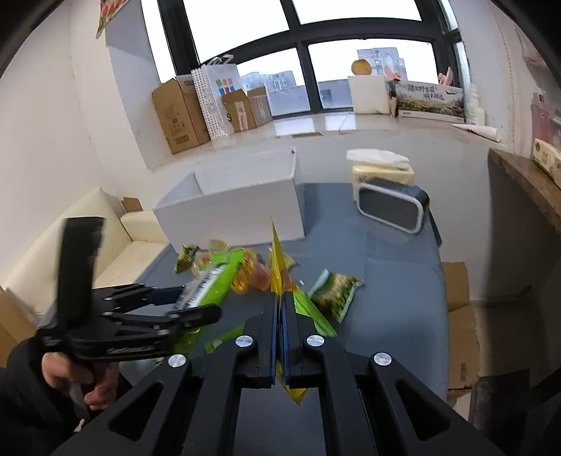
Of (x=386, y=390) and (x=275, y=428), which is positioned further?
(x=275, y=428)

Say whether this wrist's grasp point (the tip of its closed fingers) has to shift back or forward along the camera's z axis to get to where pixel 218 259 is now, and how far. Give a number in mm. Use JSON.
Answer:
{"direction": "forward", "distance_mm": 91}

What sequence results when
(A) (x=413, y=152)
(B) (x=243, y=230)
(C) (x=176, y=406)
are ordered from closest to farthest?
(C) (x=176, y=406) → (B) (x=243, y=230) → (A) (x=413, y=152)

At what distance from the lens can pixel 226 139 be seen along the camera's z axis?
83.3 centimetres

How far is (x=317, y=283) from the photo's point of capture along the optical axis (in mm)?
296

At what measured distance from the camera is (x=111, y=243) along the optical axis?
1.089m

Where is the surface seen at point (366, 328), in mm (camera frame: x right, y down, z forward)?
(108, 102, 227)

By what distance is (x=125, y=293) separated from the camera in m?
0.188

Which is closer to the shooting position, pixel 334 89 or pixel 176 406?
pixel 176 406

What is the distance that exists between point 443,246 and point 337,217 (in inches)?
19.42

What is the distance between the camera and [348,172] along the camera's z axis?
584 mm

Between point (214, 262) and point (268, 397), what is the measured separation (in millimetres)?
159

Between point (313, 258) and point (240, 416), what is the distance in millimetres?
255

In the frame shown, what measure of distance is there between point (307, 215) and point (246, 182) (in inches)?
7.70

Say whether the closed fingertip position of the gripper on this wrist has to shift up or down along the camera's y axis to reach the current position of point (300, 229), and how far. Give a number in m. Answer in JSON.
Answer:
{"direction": "up", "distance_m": 0.060}

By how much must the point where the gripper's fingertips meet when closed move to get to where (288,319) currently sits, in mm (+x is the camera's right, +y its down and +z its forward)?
(4, -1, -35)

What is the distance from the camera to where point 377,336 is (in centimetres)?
21.4

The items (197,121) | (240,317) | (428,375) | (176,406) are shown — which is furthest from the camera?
(197,121)

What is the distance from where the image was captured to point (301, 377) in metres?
0.064

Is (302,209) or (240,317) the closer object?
(240,317)

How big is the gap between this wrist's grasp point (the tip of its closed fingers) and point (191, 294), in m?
0.106

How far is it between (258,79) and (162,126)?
23.42 inches

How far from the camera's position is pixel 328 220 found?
16.47 inches

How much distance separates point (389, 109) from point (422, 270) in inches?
30.11

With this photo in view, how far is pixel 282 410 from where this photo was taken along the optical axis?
0.173 meters

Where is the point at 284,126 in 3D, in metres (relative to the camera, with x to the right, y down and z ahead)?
(0.032, -0.449, 0.750)

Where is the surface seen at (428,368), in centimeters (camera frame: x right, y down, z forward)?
(16.5, 13.6, 16.1)
